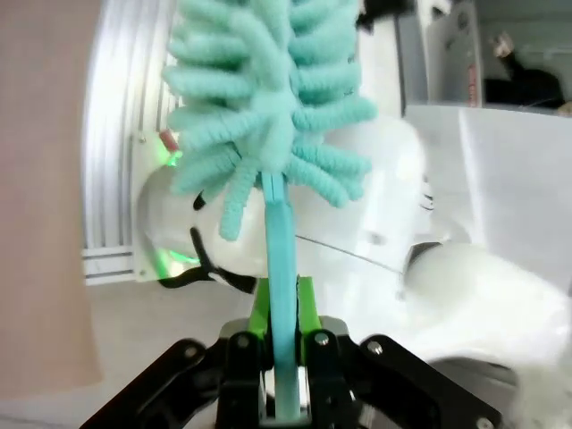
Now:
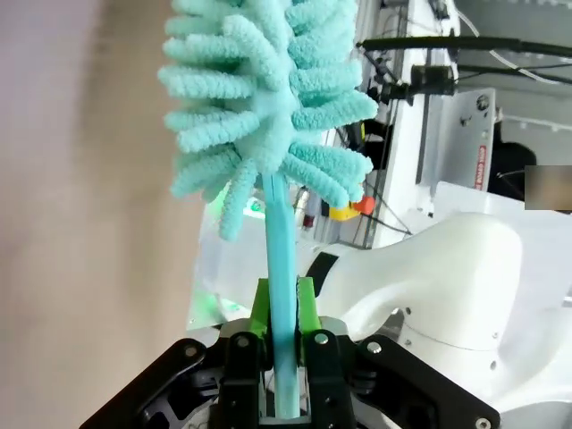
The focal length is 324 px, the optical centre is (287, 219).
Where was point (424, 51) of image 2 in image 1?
out of view
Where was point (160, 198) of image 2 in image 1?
[37, 150]
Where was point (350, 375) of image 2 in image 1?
on the gripper
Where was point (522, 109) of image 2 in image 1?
[541, 39]
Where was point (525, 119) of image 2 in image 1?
[545, 49]
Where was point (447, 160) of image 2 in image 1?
[438, 89]
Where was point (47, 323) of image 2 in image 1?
out of view
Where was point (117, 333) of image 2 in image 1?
[20, 263]
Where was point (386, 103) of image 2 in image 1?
hidden
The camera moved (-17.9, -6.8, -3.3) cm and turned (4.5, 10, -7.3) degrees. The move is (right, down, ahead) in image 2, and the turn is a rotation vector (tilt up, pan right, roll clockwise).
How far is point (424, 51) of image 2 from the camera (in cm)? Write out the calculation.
Match in image 1: out of view, so can't triangulate
Estimated depth ≈ 75.0 cm
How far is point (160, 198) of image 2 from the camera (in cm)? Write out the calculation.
Match in image 1: (37, 150)
Lens distortion: too large to triangulate
Estimated depth ≈ 24.3 cm
